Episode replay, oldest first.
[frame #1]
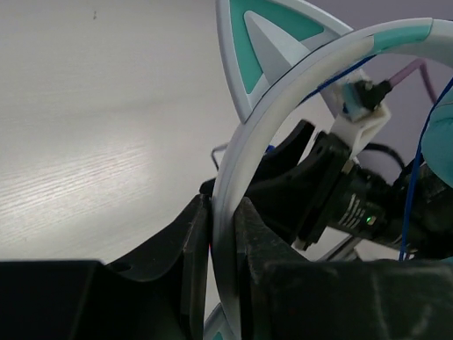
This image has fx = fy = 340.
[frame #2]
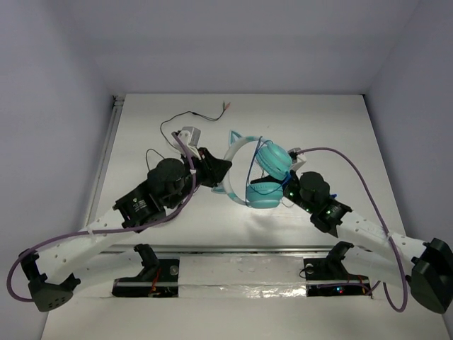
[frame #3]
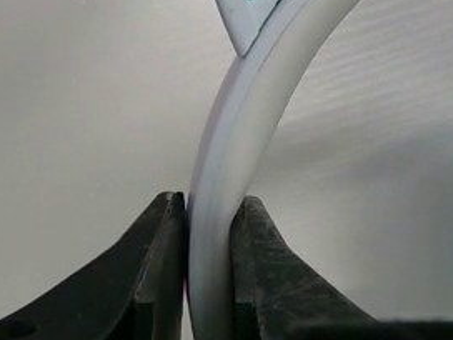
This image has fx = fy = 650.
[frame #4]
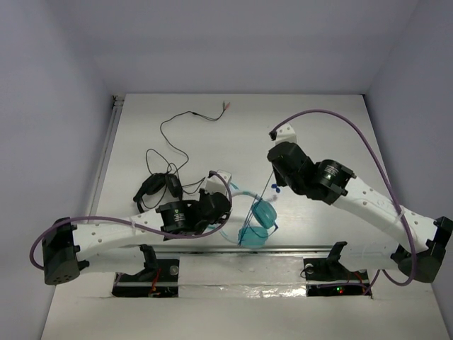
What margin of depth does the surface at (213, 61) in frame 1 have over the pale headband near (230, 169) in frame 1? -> About 0.516 m
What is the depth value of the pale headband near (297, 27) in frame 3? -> About 0.121 m
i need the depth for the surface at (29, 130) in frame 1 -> About 0.418 m
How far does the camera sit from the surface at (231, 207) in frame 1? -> About 0.125 m
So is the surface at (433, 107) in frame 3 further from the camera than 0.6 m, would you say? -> No
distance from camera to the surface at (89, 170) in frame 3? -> About 0.263 m
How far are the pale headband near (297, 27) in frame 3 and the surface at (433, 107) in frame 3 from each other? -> About 0.165 m
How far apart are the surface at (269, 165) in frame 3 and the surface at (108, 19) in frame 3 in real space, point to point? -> About 0.088 m
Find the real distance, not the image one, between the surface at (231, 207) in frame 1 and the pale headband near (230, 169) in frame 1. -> About 0.014 m
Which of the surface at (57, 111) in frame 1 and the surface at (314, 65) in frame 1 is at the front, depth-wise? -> The surface at (314, 65) in frame 1
